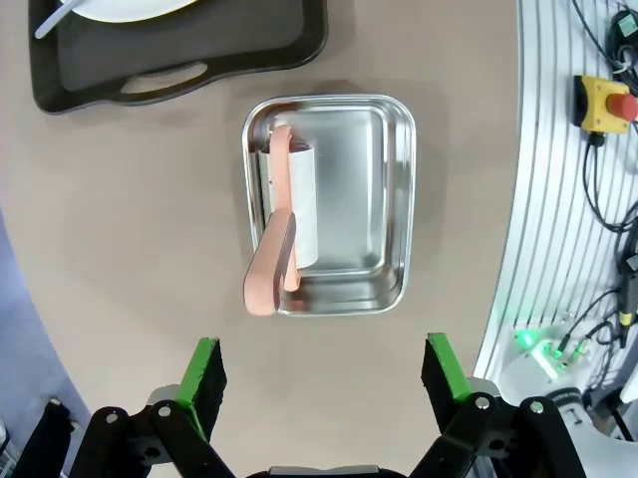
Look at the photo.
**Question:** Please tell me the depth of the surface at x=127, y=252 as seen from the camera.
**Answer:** approx. 0.356 m

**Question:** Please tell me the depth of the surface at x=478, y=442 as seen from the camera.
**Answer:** approx. 0.078 m

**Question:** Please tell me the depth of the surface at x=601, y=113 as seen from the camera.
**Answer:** approx. 0.366 m

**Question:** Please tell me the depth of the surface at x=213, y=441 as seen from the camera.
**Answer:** approx. 0.491 m

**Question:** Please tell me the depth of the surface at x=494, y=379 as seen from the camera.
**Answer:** approx. 0.617 m

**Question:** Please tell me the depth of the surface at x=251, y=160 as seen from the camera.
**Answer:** approx. 0.261 m

